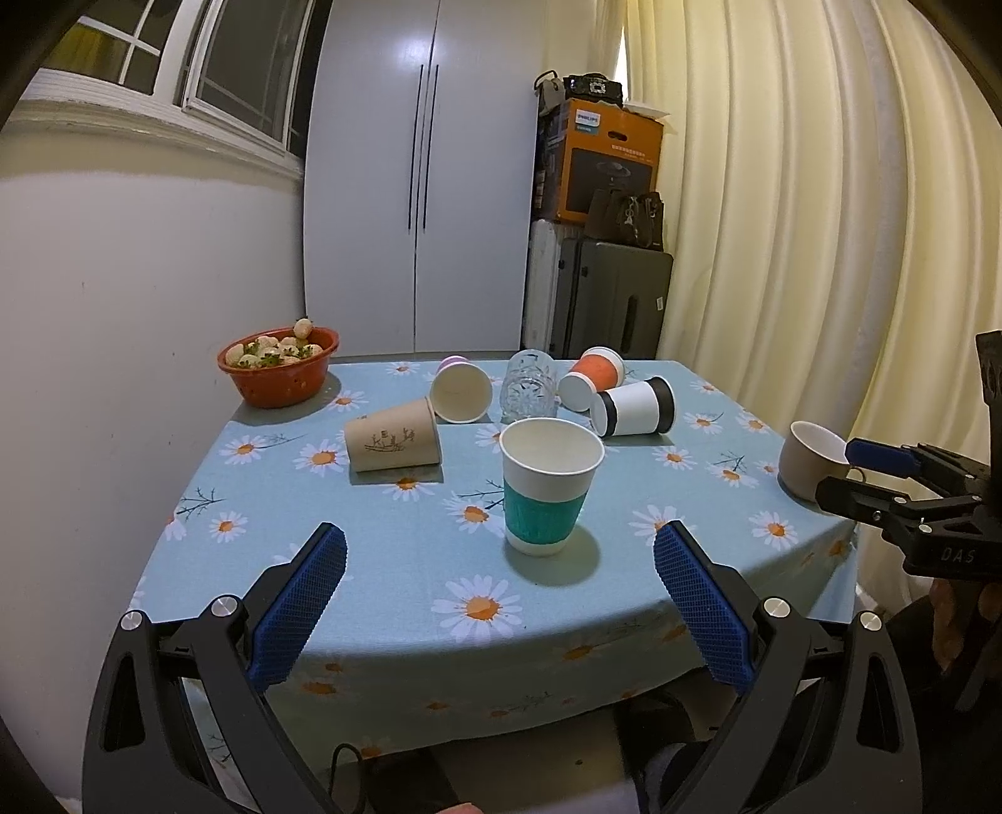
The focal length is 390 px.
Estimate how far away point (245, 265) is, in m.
0.912
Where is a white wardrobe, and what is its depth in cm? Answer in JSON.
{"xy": [423, 123], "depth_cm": 125.6}
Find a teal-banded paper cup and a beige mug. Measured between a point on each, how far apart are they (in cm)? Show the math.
Teal-banded paper cup: pixel (551, 456), depth ≈ 30.3 cm
Beige mug: pixel (812, 456), depth ≈ 32.8 cm
Difference across the image ≈ 30.7 cm
Depth difference = 32.8 - 30.3 = 2.5 cm
Distance = sqrt(difference across the image^2 + depth difference^2) = sqrt(30.7^2 + 2.5^2) = 30.8 cm
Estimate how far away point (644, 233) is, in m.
1.236
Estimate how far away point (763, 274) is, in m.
0.904
